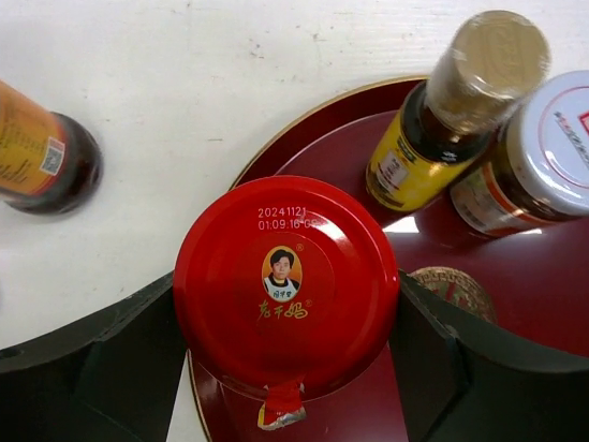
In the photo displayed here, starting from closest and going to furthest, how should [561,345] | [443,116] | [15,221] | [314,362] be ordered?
1. [314,362]
2. [443,116]
3. [561,345]
4. [15,221]

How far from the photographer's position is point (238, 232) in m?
0.122

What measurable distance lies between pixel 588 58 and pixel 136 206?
1.048 feet

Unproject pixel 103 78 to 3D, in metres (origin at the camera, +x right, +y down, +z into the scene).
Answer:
(-0.132, -0.098, 0.291)

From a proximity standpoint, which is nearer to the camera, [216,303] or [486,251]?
[216,303]

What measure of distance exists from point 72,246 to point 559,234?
1.034 feet

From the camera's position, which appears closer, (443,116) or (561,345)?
(443,116)

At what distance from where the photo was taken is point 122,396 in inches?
3.59

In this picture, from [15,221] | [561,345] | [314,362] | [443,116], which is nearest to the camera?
[314,362]

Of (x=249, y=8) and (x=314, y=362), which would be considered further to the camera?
(x=249, y=8)

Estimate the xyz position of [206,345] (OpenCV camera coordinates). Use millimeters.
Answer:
(-25, 36, 119)

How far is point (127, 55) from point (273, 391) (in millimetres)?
265

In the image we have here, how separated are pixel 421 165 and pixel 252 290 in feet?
0.317

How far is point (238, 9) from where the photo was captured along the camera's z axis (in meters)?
0.294

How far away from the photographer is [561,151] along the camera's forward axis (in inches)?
6.73

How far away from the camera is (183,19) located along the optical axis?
0.968ft

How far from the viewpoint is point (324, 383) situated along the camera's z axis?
0.117m

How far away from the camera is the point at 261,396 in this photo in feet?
0.389

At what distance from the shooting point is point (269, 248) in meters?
0.121

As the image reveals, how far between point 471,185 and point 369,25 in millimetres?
139

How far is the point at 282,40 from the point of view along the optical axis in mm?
290

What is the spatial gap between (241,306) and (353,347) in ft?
0.111

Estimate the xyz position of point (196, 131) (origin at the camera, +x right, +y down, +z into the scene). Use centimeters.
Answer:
(-6.5, -6.0, 28.3)
